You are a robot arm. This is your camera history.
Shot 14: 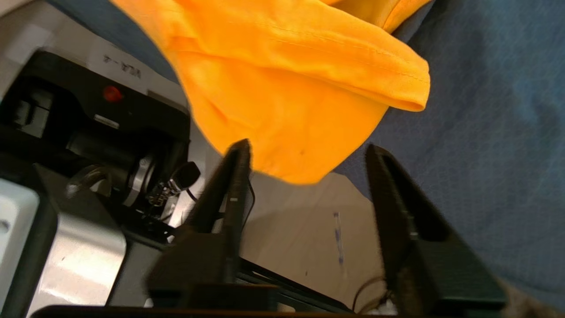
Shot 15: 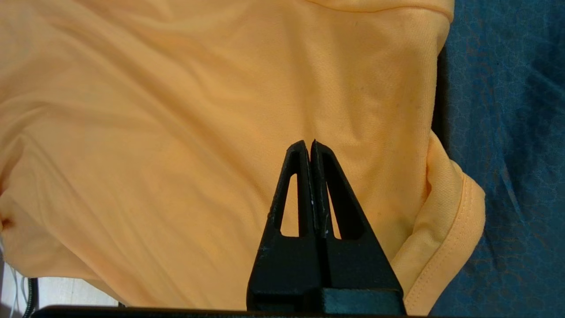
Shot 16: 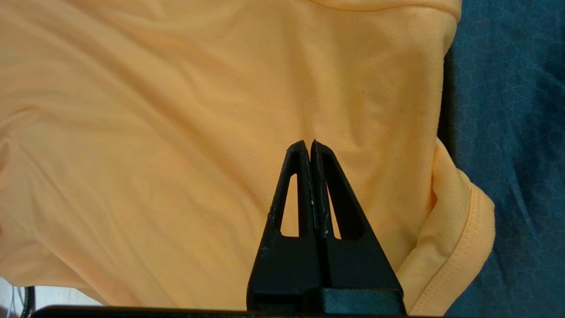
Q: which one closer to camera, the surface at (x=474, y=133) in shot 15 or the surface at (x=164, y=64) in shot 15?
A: The surface at (x=474, y=133) in shot 15.
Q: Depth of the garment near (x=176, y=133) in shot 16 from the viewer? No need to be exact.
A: 21 cm.
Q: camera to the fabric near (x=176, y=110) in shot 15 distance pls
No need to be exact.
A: 22 cm.
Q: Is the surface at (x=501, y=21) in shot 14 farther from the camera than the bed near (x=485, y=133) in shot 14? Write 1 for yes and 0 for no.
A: 0
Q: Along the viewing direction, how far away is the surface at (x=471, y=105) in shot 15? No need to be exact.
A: 16 cm.
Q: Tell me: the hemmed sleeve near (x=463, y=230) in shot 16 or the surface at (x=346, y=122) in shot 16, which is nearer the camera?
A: The hemmed sleeve near (x=463, y=230) in shot 16.
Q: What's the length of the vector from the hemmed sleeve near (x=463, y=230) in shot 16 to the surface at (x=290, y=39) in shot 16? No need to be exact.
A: 14 cm.
